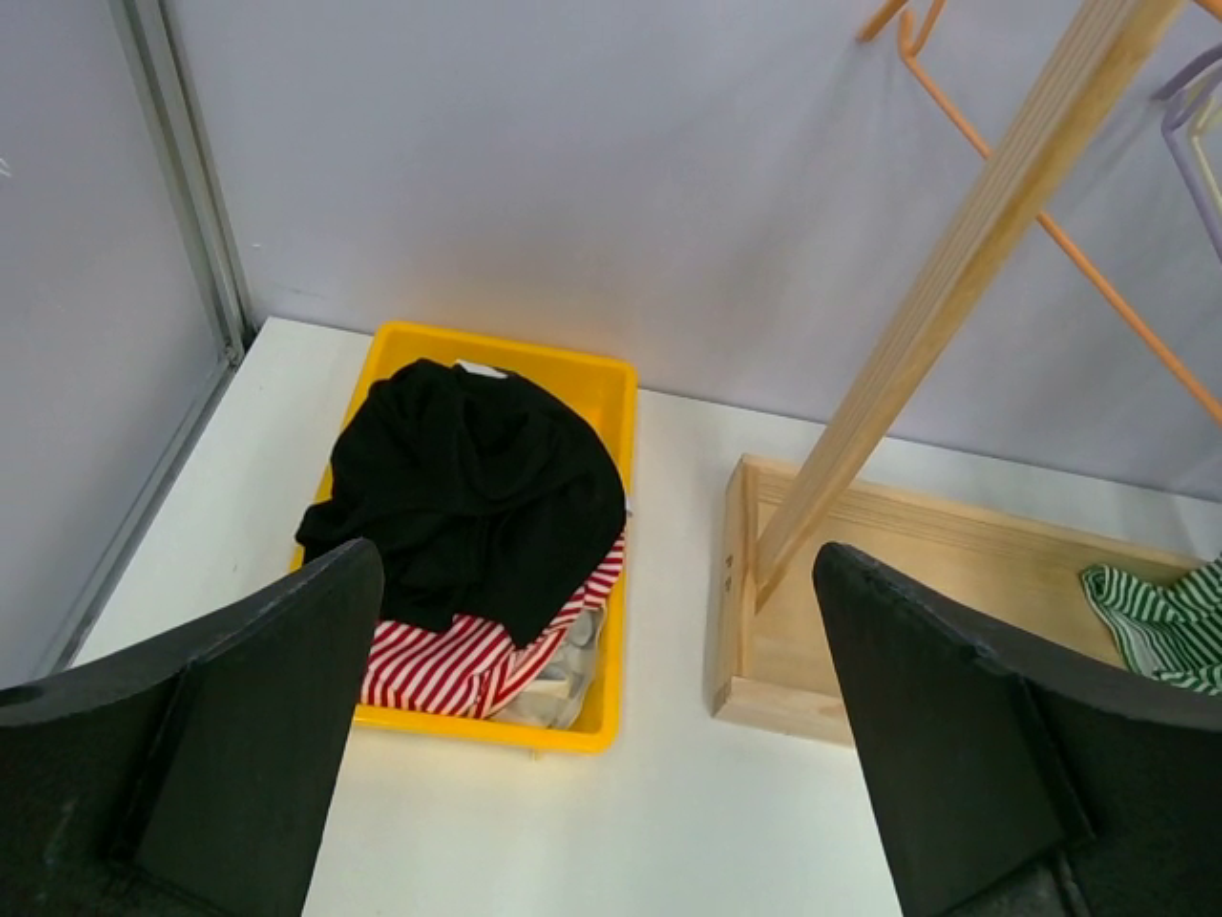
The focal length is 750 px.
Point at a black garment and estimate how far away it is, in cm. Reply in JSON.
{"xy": [478, 488], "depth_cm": 46.3}
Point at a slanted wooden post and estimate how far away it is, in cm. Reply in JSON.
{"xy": [955, 306], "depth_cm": 39.1}
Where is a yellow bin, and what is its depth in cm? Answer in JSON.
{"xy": [611, 402], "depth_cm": 72.9}
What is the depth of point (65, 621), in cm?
57.1
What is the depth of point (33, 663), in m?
0.545
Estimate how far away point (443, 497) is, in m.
0.460
